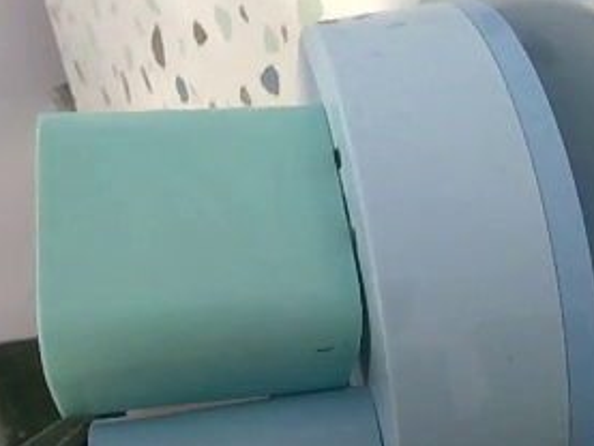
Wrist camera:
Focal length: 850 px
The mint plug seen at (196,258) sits 0.112 meters from the camera.
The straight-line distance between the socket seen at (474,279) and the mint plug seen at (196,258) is 0.036 meters.
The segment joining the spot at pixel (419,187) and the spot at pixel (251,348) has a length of 0.030 meters.
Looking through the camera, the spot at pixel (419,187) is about 0.108 meters away.
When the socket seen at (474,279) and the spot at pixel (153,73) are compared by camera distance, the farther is the spot at pixel (153,73).
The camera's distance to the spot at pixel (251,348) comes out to 0.111 meters.
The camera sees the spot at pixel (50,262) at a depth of 0.111 meters.
